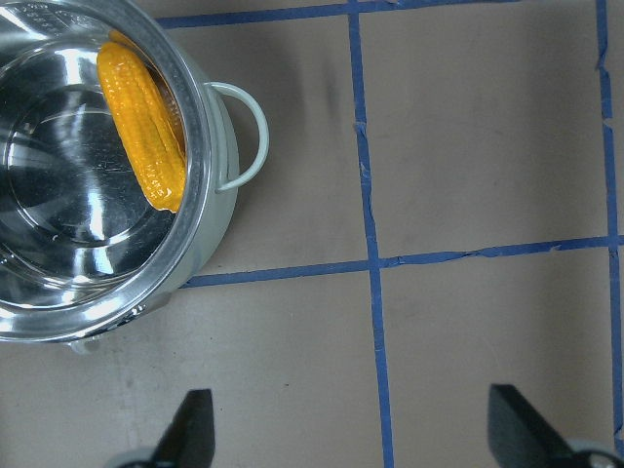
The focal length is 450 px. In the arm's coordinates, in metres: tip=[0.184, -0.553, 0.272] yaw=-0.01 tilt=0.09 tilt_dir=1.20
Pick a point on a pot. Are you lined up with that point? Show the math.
Pot: pixel (92, 258)
Going straight down, the gripper lands at: (319, 292)
Error right in the image: about -0.195 m
Error up in the image: about 0.037 m
Image right, in the arm's axes = (cos(yaw), sin(yaw)) = (cos(-0.01), sin(-0.01)) = (1.000, -0.010)
Image up, in the arm's axes = (-sin(yaw), cos(yaw)) = (0.010, 1.000)
Move = error right * image right + error up * image up = -0.195 * (1.000, -0.010) + 0.037 * (0.010, 1.000) = (-0.195, 0.039) m
Goal = tip + move = (0.184, -0.553) + (-0.195, 0.039) = (-0.011, -0.514) m
Distance to move = sqrt((-0.195)^2 + 0.039^2) = 0.199 m
Lined up (within 0.02 m)? 0.199 >= 0.02, so no
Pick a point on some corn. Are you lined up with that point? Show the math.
Corn: pixel (143, 122)
Going straight down, the gripper lands at: (319, 292)
Error right in the image: about -0.128 m
Error up in the image: about 0.139 m
Image right, in the arm's axes = (cos(yaw), sin(yaw)) = (cos(-0.01), sin(-0.01)) = (1.000, -0.010)
Image up, in the arm's axes = (-sin(yaw), cos(yaw)) = (0.010, 1.000)
Move = error right * image right + error up * image up = -0.128 * (1.000, -0.010) + 0.139 * (0.010, 1.000) = (-0.127, 0.140) m
Goal = tip + move = (0.184, -0.553) + (-0.127, 0.140) = (0.057, -0.413) m
Distance to move = sqrt((-0.127)^2 + 0.140^2) = 0.189 m
Lined up (within 0.02 m)? 0.189 >= 0.02, so no
